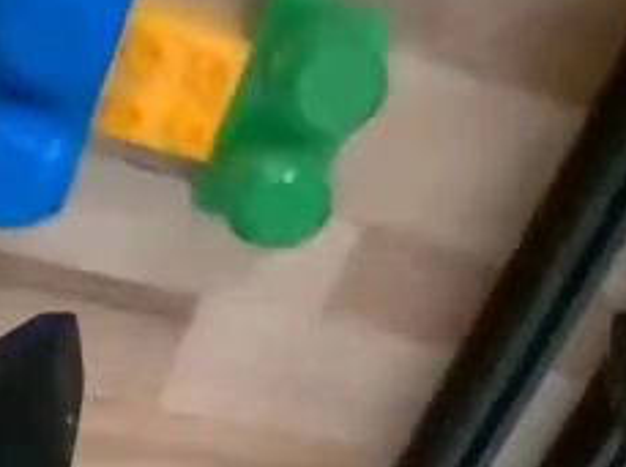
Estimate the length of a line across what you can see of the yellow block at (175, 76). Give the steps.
Actual size ≈ 3.4 cm
Edges: (152, 147), (196, 13)
Size in the image = sqrt((196 - 152)^2 + (147 - 13)^2) = 141 px
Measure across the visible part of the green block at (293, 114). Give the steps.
Actual size ≈ 2.8 cm
Edges: (239, 94), (351, 136)
Size in the image = sqrt((351 - 239)^2 + (136 - 94)^2) = 120 px
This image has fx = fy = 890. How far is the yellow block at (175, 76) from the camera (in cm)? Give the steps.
Distance = focal length * actual size / size in the image = 890 * 3.4 / 141 = 21.5 cm
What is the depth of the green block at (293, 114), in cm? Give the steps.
Distance = focal length * actual size / size in the image = 890 * 2.8 / 120 = 20.8 cm
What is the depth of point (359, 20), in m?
0.205
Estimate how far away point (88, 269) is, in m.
0.259
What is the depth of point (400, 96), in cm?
24.9
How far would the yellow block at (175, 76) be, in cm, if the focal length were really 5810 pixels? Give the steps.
Distance = focal length * actual size / size in the image = 5810 * 3.4 / 141 = 140.1 cm
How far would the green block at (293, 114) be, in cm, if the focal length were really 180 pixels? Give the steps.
Distance = focal length * actual size / size in the image = 180 * 2.8 / 120 = 4.2 cm
